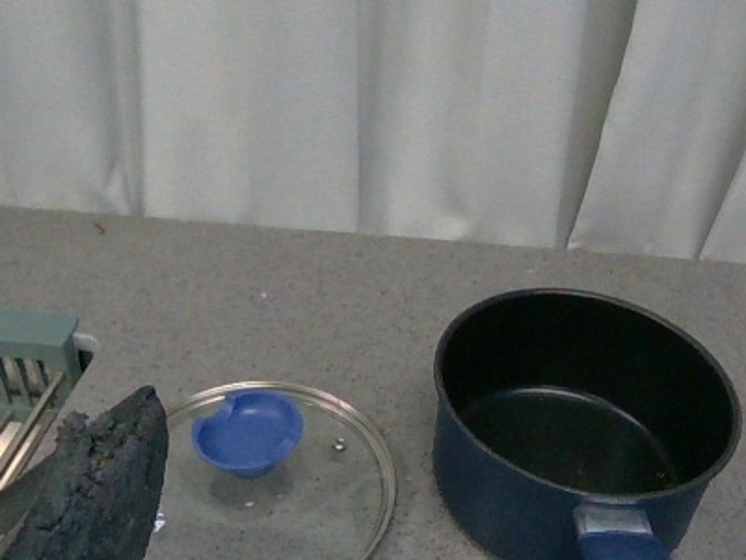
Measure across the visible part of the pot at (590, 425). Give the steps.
True size ≈ 13.5 cm
Edges: (444, 498), (699, 504)
Size in pixels = √((699 − 444)² + (504 − 498)²) = 255 px
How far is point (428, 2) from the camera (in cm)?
59.1
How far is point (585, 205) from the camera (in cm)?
67.2
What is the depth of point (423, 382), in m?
0.535
